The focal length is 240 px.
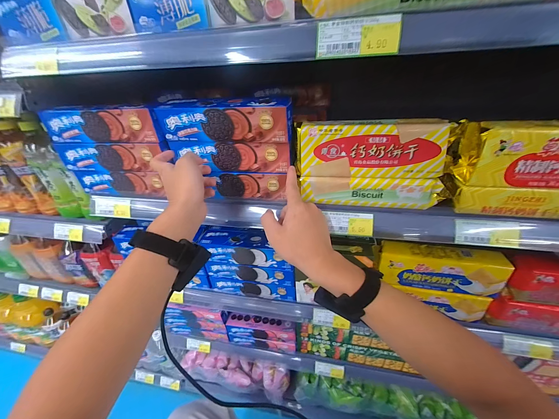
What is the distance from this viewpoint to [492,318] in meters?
0.492

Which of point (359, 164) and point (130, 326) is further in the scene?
point (359, 164)

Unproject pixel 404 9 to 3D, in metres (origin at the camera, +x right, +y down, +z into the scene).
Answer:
(0.126, -0.202, 0.238)

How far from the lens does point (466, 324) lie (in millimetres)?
502

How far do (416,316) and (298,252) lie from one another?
6.25 inches

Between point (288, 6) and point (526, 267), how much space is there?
555 millimetres

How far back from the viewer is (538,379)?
0.597 metres

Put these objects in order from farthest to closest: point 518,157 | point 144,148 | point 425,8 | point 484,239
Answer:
point 144,148 → point 484,239 → point 518,157 → point 425,8

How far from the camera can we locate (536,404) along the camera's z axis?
219 mm

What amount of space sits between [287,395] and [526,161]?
93.3 centimetres

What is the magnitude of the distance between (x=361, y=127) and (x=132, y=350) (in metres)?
0.393

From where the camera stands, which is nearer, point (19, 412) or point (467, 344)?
point (19, 412)

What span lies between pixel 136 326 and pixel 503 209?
506 mm

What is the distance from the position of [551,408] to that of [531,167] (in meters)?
0.266

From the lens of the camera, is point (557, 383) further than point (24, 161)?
Yes

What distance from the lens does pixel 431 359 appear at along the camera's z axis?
268 millimetres

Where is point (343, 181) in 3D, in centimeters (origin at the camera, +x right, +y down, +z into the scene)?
(10.3, -4.5, 37.9)

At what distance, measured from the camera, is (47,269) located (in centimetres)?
76.0

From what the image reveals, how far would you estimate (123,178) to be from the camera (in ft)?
1.480

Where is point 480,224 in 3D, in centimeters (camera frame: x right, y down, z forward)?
(29.7, 2.2, 34.8)

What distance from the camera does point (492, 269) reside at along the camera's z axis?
0.430 meters

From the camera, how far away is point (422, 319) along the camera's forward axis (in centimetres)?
27.7

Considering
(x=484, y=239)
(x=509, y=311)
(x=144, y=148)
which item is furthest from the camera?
(x=509, y=311)
